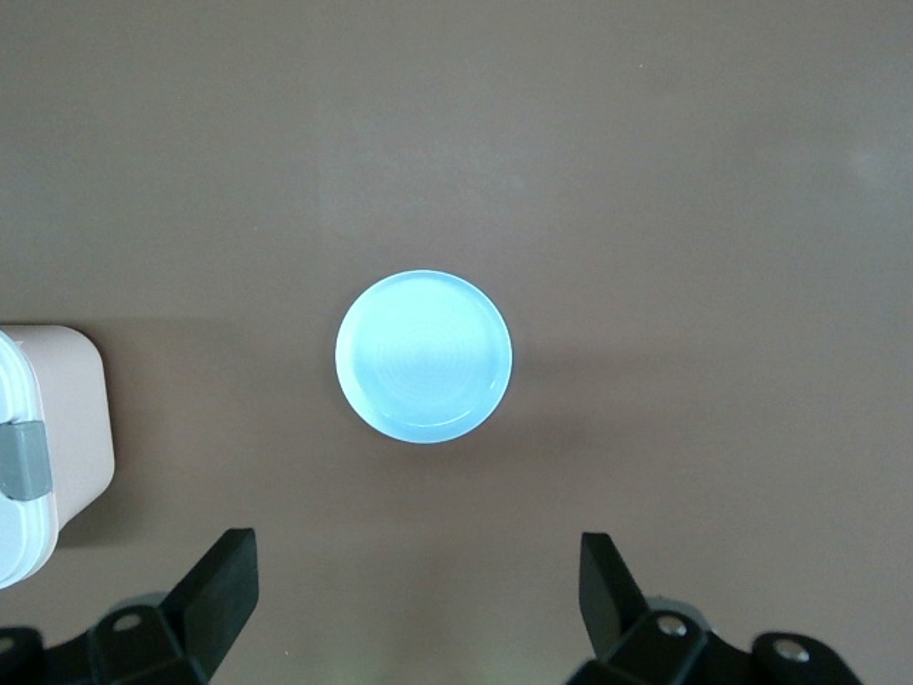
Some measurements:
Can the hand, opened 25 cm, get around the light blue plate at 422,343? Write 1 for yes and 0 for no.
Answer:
1
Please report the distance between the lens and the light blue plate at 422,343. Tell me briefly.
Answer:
The distance from the camera to the light blue plate at 422,343 is 58.9 cm.
